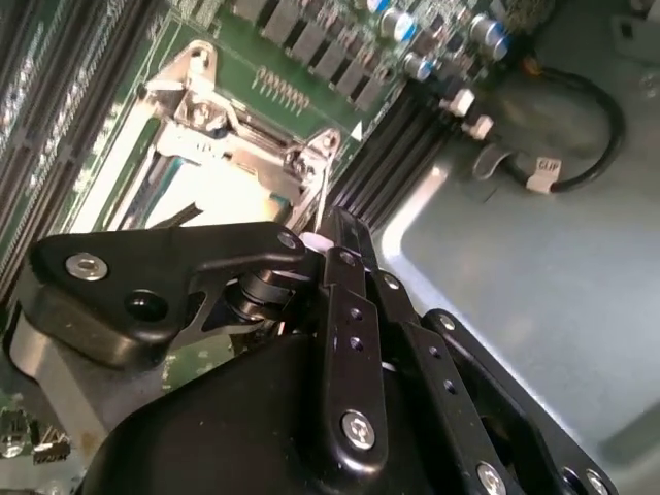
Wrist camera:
Query: What is the distance between the camera and the point at [343, 371], in centimeters? No need to be exact. Format: JSON
Result: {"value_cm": 7}
Query: What is the distance between the camera and the point at [140, 104], in centimeters? No need to be exact. Format: JSON
Result: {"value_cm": 11}
Query: What is the distance between the camera and the point at [466, 158], in centimeters? No need to be exact. Format: JSON
Result: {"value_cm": 19}
Query: What is the distance between the camera and the point at [120, 271], in centimeters? No need to be exact. Format: JSON
Result: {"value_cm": 7}
Query: What is the distance between the camera and the point at [460, 470], in centimeters? No need to be exact. Format: JSON
Result: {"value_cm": 6}
